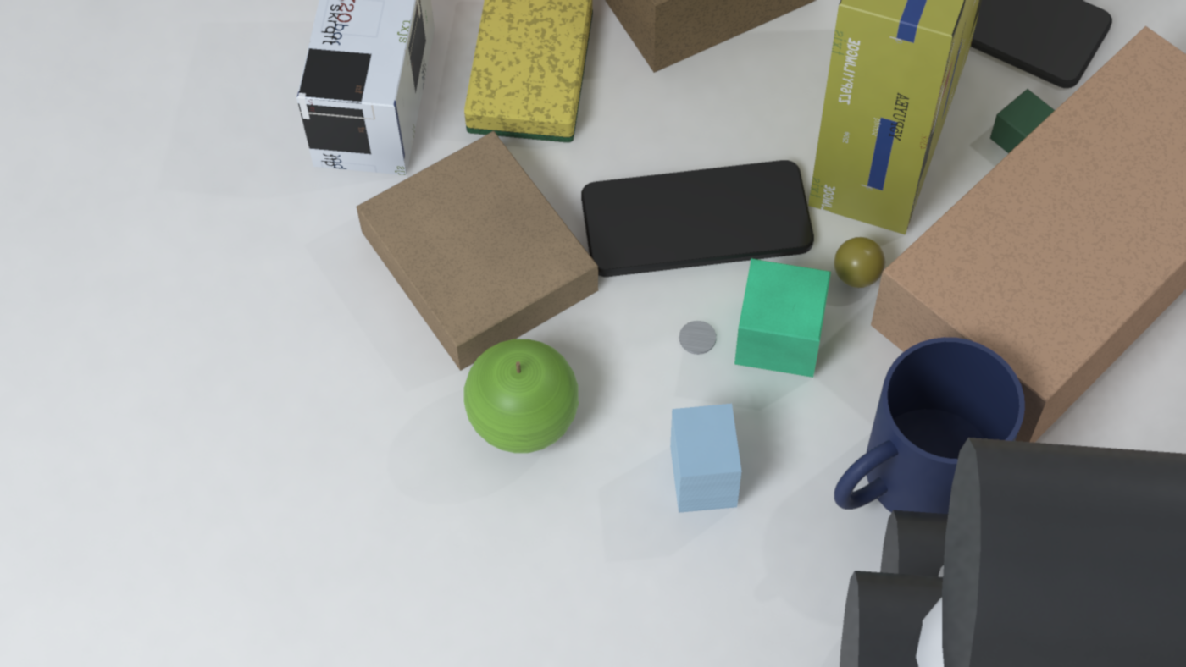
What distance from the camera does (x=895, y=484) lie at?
1.162 m

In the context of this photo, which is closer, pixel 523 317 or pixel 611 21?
pixel 523 317

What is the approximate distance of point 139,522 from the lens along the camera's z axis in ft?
3.932

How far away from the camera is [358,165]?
1309 mm

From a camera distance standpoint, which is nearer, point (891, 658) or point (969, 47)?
point (891, 658)

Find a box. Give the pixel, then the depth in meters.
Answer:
[887,104], 1.175 meters

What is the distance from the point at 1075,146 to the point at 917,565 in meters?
0.345

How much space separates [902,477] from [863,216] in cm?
20.7

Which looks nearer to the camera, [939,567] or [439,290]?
[939,567]

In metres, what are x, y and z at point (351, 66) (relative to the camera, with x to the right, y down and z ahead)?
(-0.151, -0.167, 1.258)

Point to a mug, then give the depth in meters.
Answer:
(936, 419), 1.219 meters

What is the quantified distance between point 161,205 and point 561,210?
10.22 inches

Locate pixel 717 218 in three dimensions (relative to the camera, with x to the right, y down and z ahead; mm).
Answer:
(80, -73, 1284)

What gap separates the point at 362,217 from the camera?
1.266 m

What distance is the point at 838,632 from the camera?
116.0cm

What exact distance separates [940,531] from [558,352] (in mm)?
275

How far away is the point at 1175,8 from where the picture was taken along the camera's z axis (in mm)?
1369

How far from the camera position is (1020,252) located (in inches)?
47.23

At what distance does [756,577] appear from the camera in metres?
1.177
